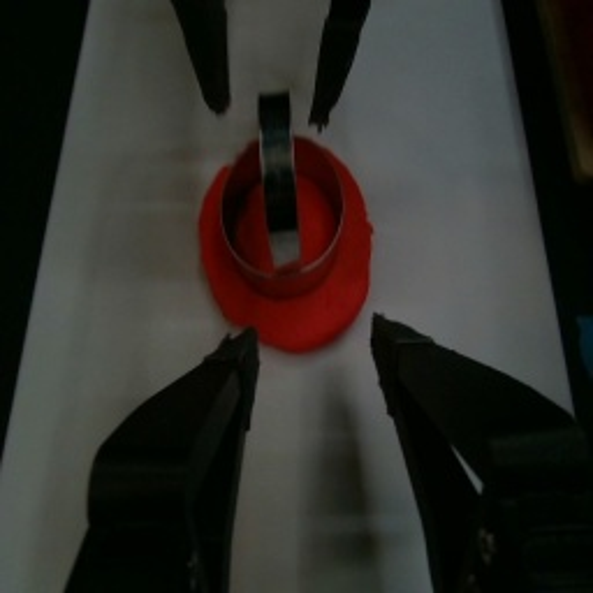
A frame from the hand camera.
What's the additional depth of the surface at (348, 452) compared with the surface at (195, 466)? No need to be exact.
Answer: 0.10 m
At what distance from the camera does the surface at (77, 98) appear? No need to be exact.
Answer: 0.24 m
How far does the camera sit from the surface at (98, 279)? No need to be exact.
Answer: 0.21 m
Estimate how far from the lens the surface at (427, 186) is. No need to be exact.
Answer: 0.22 m
